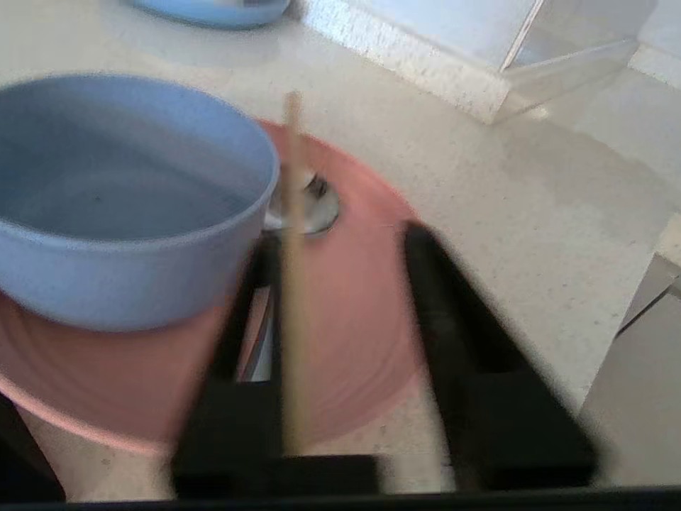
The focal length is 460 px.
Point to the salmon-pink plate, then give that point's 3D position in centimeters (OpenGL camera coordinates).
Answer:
(347, 312), at (0.3, -2.5, -20.3)

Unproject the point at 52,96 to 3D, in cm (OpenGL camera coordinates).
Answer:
(-11.7, 6.5, -17.7)

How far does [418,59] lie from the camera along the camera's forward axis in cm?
44.0

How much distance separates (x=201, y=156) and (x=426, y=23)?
1.034ft

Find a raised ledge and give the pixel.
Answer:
[418,64]

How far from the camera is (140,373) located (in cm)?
15.7

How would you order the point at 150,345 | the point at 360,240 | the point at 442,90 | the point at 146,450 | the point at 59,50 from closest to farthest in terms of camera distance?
the point at 146,450
the point at 150,345
the point at 360,240
the point at 59,50
the point at 442,90

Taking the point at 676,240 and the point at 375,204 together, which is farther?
the point at 676,240

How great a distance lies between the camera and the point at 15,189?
0.565 ft

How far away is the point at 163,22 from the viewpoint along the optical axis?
16.18 inches

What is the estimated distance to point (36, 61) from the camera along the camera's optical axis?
11.81 inches

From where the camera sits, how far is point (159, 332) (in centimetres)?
17.2

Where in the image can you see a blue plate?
(213, 8)

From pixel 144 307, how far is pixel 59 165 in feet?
0.309

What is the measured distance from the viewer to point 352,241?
237 millimetres

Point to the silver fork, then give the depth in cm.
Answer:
[311,204], 23.8 cm

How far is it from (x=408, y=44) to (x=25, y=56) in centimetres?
32.2

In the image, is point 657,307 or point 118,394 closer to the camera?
point 118,394

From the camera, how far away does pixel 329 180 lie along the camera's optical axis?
25.4 cm

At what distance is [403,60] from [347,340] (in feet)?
1.127

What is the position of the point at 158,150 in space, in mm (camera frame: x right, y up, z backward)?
(-87, 50, -214)

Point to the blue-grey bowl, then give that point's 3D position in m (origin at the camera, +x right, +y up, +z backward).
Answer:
(98,199), at (-0.112, 0.026, -0.203)
